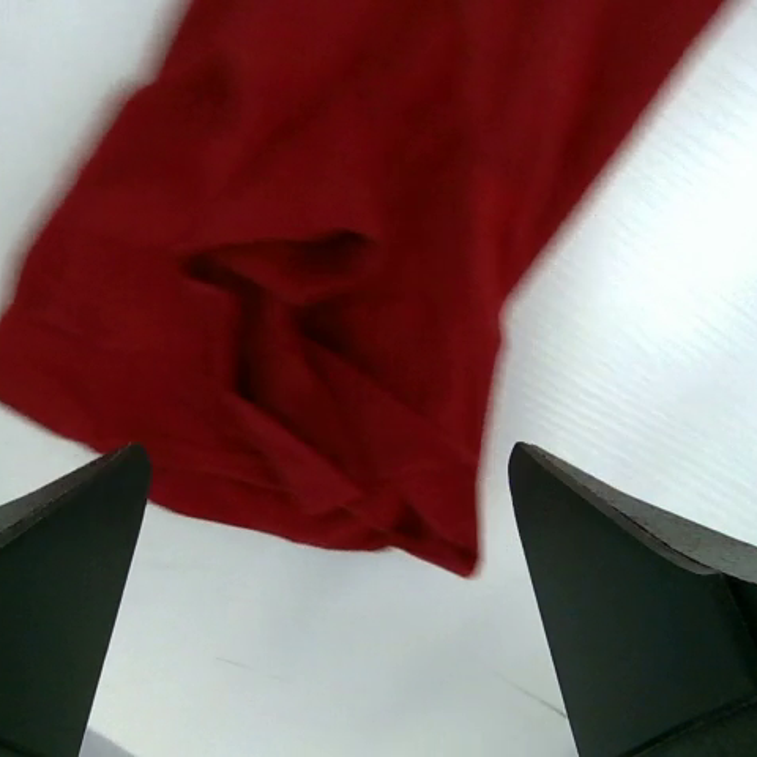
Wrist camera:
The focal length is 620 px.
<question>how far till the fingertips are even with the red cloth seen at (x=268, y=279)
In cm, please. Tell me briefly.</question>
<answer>About 7.2 cm along the axis.</answer>
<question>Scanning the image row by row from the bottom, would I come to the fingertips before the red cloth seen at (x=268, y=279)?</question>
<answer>Yes.</answer>
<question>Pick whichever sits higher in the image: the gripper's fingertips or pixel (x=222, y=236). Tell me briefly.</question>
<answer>In the image, pixel (x=222, y=236) appears higher than the gripper's fingertips.</answer>
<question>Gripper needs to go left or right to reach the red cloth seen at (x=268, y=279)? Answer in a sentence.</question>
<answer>It's left for the red cloth seen at (x=268, y=279).</answer>
